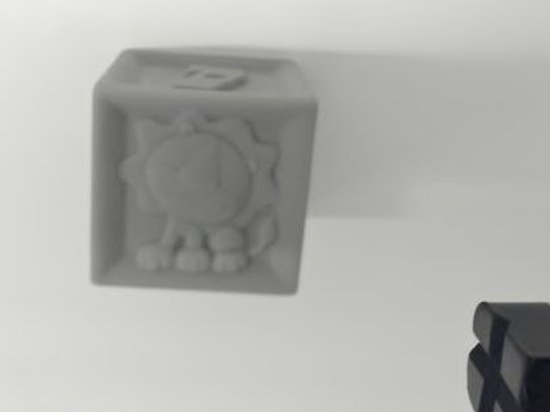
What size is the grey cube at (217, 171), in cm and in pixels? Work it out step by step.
Actual span ≈ 5.3 cm
Endpoints: (93, 165), (309, 176)
Apparent span = √((309 - 93)² + (176 - 165)²) = 216 px
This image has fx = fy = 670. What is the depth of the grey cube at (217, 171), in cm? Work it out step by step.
Depth = focal length · actual span / apparent span = 670 · 5.3 / 216 = 16.4 cm
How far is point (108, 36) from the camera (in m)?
0.205
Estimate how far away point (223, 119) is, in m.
0.162
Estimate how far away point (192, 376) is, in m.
0.239
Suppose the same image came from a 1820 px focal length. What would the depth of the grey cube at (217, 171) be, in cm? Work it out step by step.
Depth = focal length · actual span / apparent span = 1820 · 5.3 / 216 = 44.7 cm
